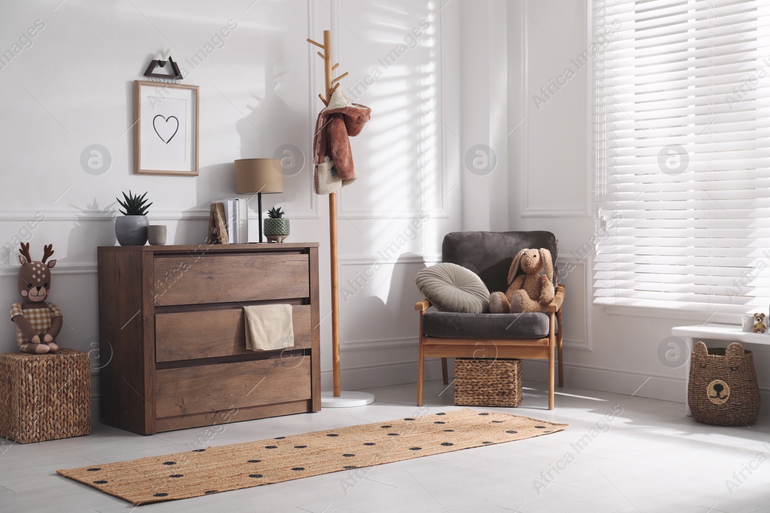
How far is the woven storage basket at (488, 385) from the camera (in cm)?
400.4
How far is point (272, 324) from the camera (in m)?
3.674
